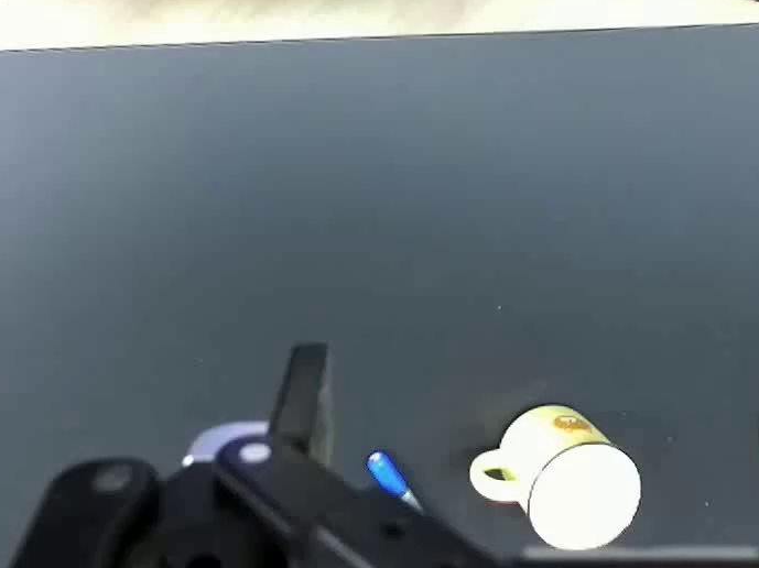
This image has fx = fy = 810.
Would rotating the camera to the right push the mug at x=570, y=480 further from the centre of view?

no

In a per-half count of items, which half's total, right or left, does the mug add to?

right

